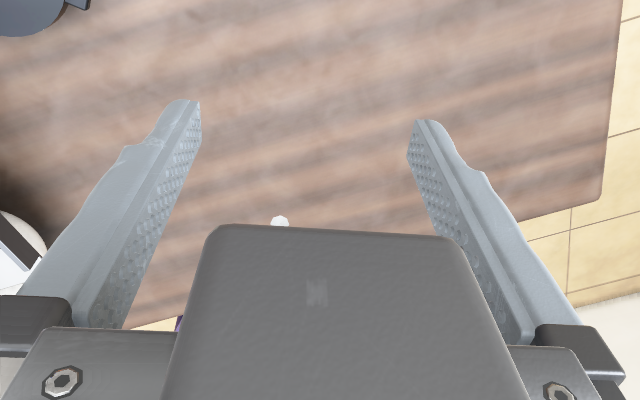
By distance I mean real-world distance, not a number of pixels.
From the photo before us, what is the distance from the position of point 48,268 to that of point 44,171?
366mm

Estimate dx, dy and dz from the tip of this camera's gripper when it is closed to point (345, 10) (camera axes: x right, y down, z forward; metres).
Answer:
(0.025, -0.119, 0.165)

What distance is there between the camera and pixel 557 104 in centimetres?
39.2

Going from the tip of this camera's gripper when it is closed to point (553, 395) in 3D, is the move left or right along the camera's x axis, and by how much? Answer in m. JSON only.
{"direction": "right", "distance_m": 0.038}

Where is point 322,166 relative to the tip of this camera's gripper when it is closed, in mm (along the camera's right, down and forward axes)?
(7, -5, 244)

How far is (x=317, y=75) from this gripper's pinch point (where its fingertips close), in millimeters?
207

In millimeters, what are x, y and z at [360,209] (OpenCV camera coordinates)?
(42, 10, 444)

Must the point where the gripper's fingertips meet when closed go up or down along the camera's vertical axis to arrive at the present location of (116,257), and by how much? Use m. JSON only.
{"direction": "down", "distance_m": 0.039}

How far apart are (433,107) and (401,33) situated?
0.243 feet

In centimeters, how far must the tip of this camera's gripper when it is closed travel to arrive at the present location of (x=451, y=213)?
6.9

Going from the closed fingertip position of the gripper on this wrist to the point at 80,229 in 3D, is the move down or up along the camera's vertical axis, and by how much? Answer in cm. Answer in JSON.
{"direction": "down", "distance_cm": 3.4}

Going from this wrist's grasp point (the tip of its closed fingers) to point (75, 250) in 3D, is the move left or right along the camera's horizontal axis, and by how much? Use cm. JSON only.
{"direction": "left", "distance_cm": 4.5}

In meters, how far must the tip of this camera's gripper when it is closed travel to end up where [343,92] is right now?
0.215

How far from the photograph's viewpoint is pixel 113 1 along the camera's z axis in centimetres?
31.5

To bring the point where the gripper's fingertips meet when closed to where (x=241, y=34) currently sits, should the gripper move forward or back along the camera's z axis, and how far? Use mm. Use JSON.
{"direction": "forward", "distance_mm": 169}

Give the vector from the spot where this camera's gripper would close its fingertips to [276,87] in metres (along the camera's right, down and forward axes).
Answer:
(-0.032, -0.068, 0.195)

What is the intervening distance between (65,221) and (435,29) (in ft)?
1.270

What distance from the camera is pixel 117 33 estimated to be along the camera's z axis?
327 mm

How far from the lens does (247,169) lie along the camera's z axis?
0.405 metres

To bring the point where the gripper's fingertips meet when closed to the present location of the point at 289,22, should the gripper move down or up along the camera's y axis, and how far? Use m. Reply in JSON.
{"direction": "up", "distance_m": 0.111}
